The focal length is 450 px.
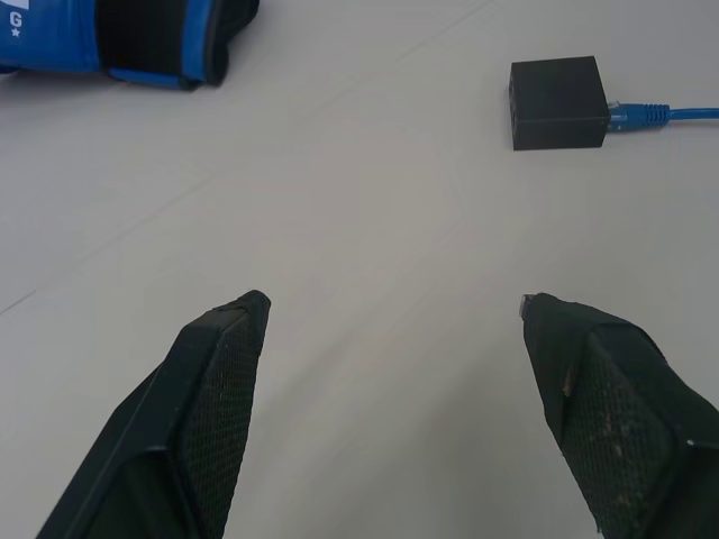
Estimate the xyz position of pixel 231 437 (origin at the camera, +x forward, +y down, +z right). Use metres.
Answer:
(0.076, 0.029, -0.022)

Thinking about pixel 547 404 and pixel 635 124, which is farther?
pixel 635 124

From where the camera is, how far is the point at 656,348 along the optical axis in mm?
67

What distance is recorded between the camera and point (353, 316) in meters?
0.180

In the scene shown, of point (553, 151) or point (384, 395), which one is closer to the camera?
point (384, 395)

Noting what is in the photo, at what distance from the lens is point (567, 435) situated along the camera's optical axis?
7.9 cm

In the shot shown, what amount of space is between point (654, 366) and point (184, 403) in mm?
67

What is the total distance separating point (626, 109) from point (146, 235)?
10.09 inches

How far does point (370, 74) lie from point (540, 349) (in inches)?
9.58

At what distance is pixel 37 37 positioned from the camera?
0.316 meters

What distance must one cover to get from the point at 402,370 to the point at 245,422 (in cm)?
8.3

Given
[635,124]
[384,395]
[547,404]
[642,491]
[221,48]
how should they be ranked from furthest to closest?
[221,48] > [635,124] > [384,395] > [547,404] > [642,491]

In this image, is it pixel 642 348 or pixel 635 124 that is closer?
pixel 642 348

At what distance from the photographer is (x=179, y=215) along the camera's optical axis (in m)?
0.253

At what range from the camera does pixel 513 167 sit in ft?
0.704

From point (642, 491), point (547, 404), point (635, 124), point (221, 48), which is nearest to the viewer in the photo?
point (642, 491)

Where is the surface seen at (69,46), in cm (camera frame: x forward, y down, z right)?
(31.8, -16.4, -21.0)

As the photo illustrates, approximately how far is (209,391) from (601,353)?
0.060 metres

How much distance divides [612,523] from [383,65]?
0.280 m

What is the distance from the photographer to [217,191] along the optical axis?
0.256 meters

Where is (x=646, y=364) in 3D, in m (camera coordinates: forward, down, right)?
(0.064, 0.013, 0.042)

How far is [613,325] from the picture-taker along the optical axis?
72mm

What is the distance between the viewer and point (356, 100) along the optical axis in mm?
272
